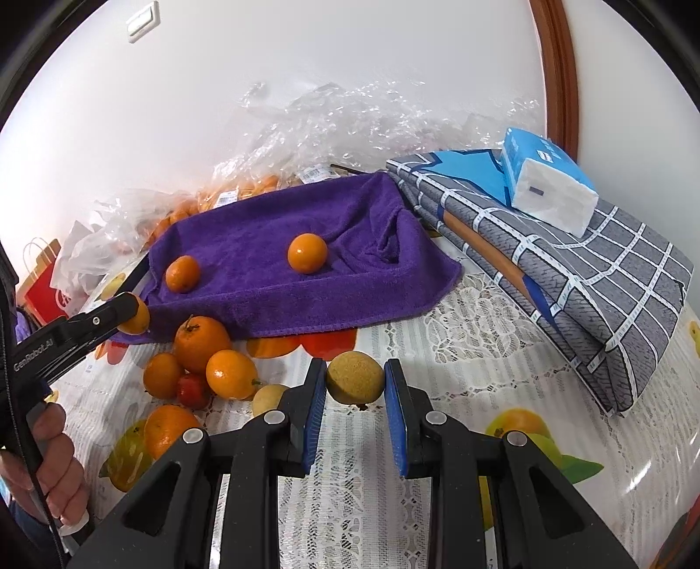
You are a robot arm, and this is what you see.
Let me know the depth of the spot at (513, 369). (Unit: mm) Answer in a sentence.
Relative to the camera, the spot at (513, 369) sits at a depth of 135mm.

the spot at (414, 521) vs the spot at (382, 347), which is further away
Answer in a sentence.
As for the spot at (414, 521) and the spot at (382, 347), the farther away is the spot at (382, 347).

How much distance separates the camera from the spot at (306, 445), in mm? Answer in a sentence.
Relative to the camera, the spot at (306, 445) sits at a depth of 70mm.

